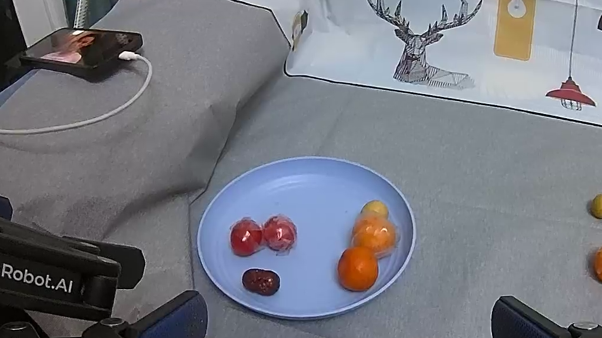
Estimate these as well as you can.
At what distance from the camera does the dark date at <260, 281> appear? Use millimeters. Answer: 360 mm.
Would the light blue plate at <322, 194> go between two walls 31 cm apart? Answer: Yep.
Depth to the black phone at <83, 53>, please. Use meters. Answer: 0.377 m.
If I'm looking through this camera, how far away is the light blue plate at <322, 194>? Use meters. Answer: 0.459 m.
